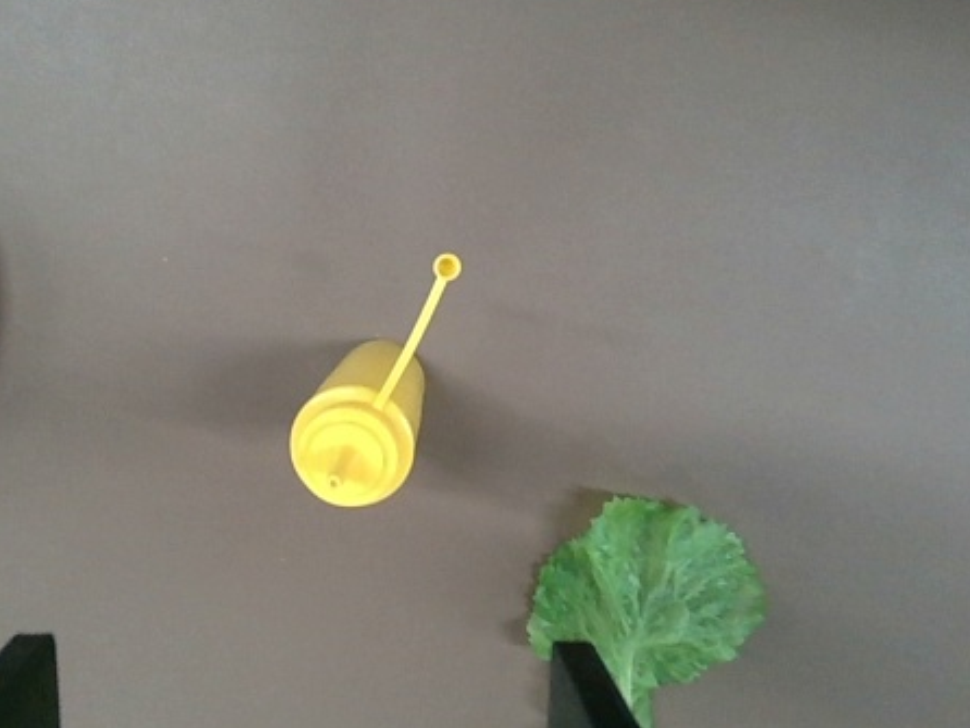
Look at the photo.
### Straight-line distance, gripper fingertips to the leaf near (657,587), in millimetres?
329 mm

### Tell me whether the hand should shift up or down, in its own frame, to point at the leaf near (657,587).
down

